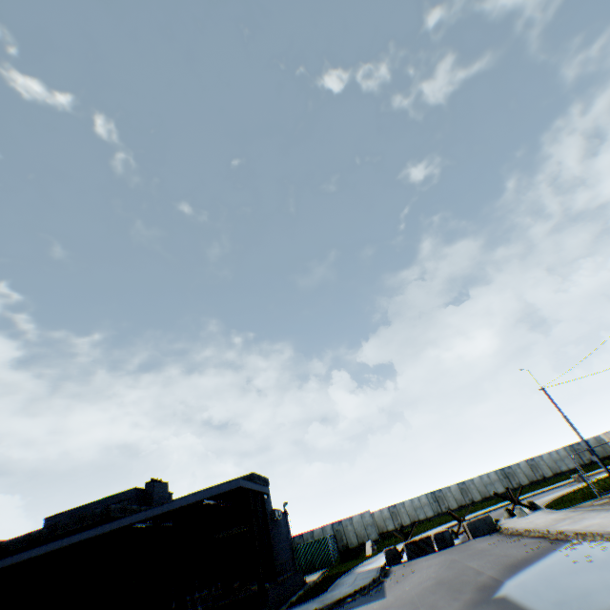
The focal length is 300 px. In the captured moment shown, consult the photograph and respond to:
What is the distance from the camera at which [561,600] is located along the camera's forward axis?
6.61m

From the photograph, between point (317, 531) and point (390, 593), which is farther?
point (317, 531)

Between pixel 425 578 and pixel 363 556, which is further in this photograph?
pixel 363 556

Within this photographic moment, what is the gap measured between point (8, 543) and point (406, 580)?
23.3m

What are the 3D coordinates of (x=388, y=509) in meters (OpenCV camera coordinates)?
(12.60, 30.90, 46.09)

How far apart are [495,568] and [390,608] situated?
156 inches

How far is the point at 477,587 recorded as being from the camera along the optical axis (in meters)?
9.38

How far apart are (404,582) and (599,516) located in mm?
8325

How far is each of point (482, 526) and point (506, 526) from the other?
2.15 metres

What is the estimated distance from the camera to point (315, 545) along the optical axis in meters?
30.4

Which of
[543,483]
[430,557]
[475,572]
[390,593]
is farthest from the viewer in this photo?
[543,483]

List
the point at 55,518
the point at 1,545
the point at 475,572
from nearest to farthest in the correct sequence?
the point at 475,572
the point at 1,545
the point at 55,518

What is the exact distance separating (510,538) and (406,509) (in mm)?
36444

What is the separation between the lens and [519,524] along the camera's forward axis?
16422 mm

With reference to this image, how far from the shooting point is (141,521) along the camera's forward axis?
18.1 meters

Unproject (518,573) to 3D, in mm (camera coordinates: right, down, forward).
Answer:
(6570, 8275, 9406)

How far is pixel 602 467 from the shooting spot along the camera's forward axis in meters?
24.8

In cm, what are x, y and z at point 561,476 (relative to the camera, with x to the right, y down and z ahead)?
(3558, 2370, 4225)

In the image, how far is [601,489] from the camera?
18562 mm

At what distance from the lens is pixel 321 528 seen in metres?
36.2

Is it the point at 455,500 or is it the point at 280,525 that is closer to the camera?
the point at 280,525

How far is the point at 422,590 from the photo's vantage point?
11094 millimetres

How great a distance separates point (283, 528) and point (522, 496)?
2824 cm
